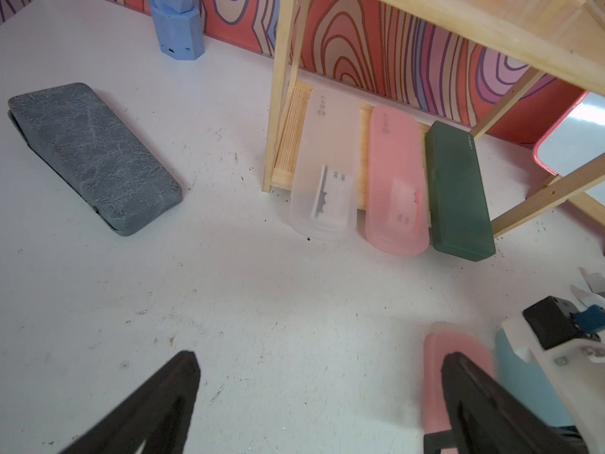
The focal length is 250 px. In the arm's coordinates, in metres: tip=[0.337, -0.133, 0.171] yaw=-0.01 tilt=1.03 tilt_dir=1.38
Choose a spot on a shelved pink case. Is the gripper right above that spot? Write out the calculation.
Shelved pink case: at (394, 185)
Where the gripper would land: (273, 376)
Offset right in the picture ≈ 0.127 m
Offset up in the picture ≈ 0.192 m
Picture right, in the arm's axes = (cos(yaw), sin(yaw)) = (cos(-0.01), sin(-0.01)) = (1.000, -0.010)
Picture up, in the arm's axes = (-sin(yaw), cos(yaw)) = (0.010, 1.000)
Move = offset right × picture right + offset up × picture up = 0.127 × (1.000, -0.010) + 0.192 × (0.010, 1.000) = (0.129, 0.191) m
New position = tip + move = (0.337, -0.133) + (0.129, 0.191) = (0.466, 0.058) m
Distance to move = √(0.129² + 0.191²) = 0.230 m
Lined up (within 0.02 m)? 0.230 ≥ 0.02, so no
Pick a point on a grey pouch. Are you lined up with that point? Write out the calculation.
Grey pouch: at (89, 153)
Where the gripper would land: (273, 376)
Offset right in the picture ≈ -0.192 m
Offset up in the picture ≈ 0.171 m
Picture right, in the arm's axes = (cos(yaw), sin(yaw)) = (cos(-0.01), sin(-0.01)) = (1.000, -0.010)
Picture up, in the arm's axes = (-sin(yaw), cos(yaw)) = (0.010, 1.000)
Move = offset right × picture right + offset up × picture up = -0.192 × (1.000, -0.010) + 0.171 × (0.010, 1.000) = (-0.190, 0.173) m
New position = tip + move = (0.337, -0.133) + (-0.190, 0.173) = (0.147, 0.040) m
Distance to move = √((-0.190)² + 0.173²) = 0.257 m
Lined up (within 0.02 m)? 0.257 ≥ 0.02, so no
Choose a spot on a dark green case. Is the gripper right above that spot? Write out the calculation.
Dark green case: at (456, 189)
Where the gripper would land: (273, 376)
Offset right in the picture ≈ 0.213 m
Offset up in the picture ≈ 0.199 m
Picture right, in the arm's axes = (cos(yaw), sin(yaw)) = (cos(-0.01), sin(-0.01)) = (1.000, -0.010)
Picture up, in the arm's axes = (-sin(yaw), cos(yaw)) = (0.010, 1.000)
Move = offset right × picture right + offset up × picture up = 0.213 × (1.000, -0.010) + 0.199 × (0.010, 1.000) = (0.215, 0.197) m
New position = tip + move = (0.337, -0.133) + (0.215, 0.197) = (0.552, 0.064) m
Distance to move = √(0.215² + 0.197²) = 0.292 m
Lined up (within 0.02 m)? 0.292 ≥ 0.02, so no
